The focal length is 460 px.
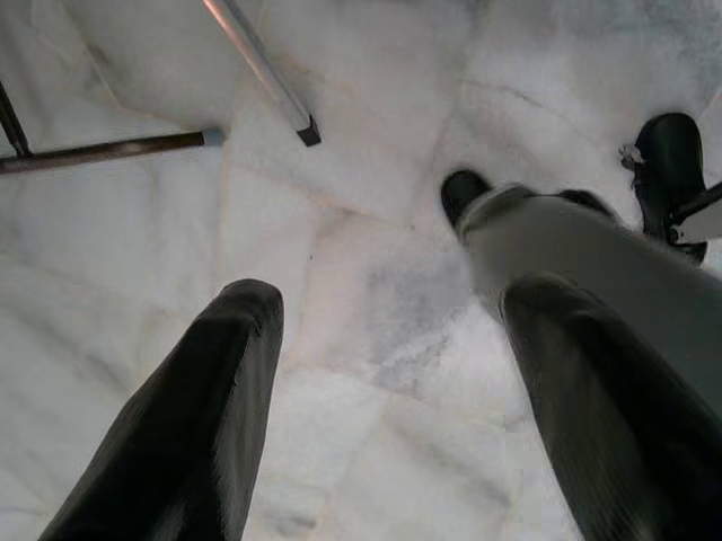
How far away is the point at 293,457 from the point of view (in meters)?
0.734

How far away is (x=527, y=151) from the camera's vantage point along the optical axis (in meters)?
0.568

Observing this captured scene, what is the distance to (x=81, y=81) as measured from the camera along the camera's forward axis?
0.617 m

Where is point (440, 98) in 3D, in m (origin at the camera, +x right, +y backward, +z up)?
(0.088, -0.567, 0.206)

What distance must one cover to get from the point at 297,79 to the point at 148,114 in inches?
8.36

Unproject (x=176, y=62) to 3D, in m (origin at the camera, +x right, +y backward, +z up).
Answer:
(-0.248, -0.591, 0.263)

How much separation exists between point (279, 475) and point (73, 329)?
414 millimetres

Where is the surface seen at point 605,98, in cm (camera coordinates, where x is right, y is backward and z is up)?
(27.8, -54.2, 19.7)

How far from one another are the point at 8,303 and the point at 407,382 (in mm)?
679

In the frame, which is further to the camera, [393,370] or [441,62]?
[393,370]

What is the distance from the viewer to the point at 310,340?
67.5 cm

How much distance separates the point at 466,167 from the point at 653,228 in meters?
0.246

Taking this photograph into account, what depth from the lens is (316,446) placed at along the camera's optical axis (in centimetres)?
72.3

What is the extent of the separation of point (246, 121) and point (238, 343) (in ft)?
1.911

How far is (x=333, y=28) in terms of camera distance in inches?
21.98

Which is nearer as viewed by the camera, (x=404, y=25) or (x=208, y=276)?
(x=404, y=25)

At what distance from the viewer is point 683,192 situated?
21.49 inches

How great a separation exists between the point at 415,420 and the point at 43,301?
632 millimetres

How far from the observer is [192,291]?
0.678m

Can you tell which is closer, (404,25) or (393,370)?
(404,25)

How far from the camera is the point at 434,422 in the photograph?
683mm
